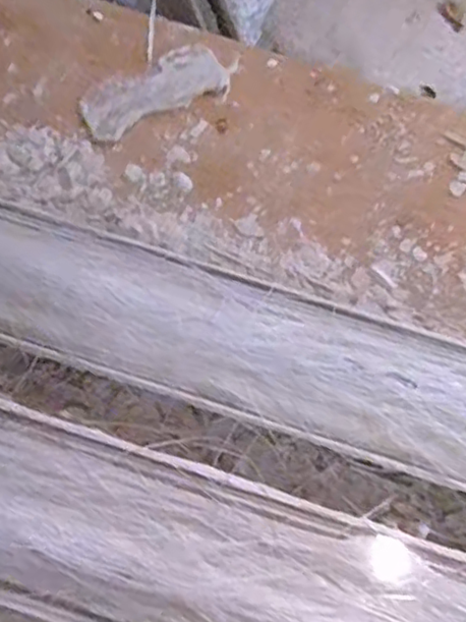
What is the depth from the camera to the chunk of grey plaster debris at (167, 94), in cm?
72.3
